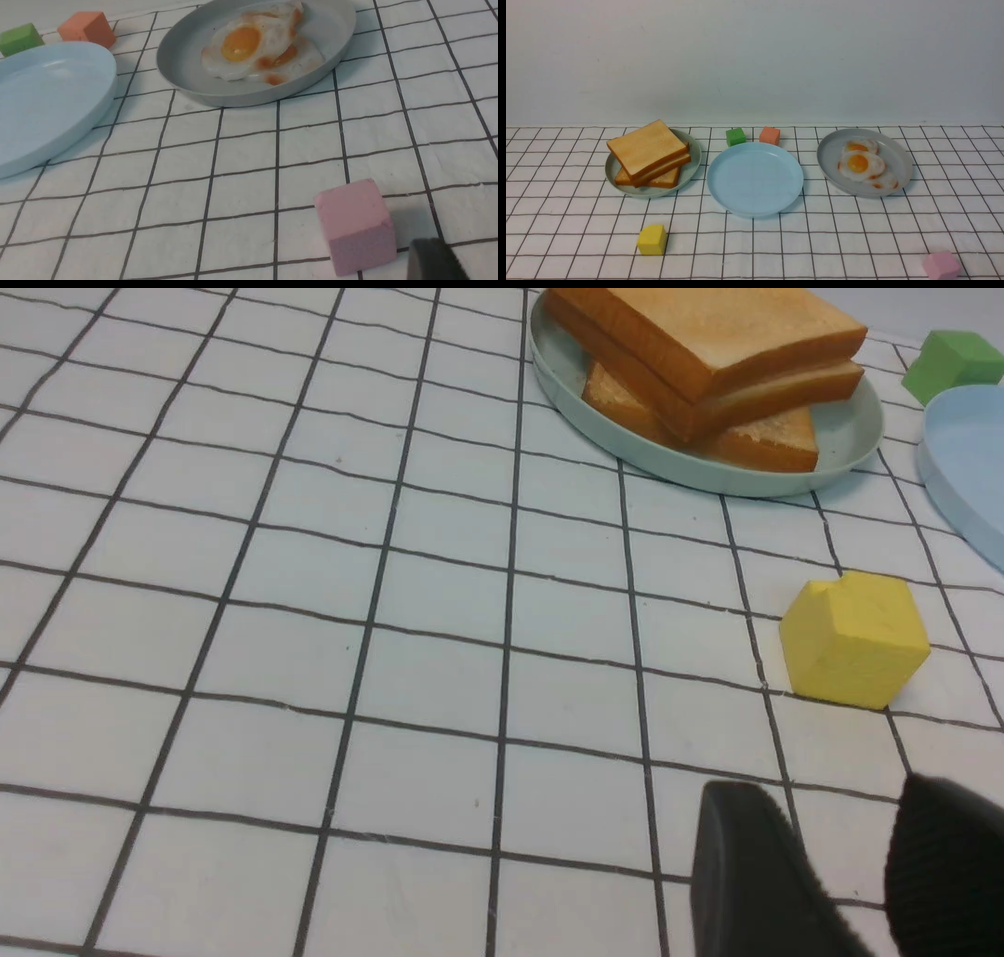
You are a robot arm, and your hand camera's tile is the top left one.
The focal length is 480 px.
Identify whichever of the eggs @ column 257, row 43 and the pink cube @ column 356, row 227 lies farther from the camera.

The eggs

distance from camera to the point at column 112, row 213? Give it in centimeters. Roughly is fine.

About 35 centimeters

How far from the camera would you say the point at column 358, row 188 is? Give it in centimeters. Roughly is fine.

About 26 centimeters

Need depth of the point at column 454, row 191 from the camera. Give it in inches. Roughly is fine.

About 11 inches

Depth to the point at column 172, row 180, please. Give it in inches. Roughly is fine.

About 14 inches

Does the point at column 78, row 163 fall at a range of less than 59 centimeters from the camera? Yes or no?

Yes

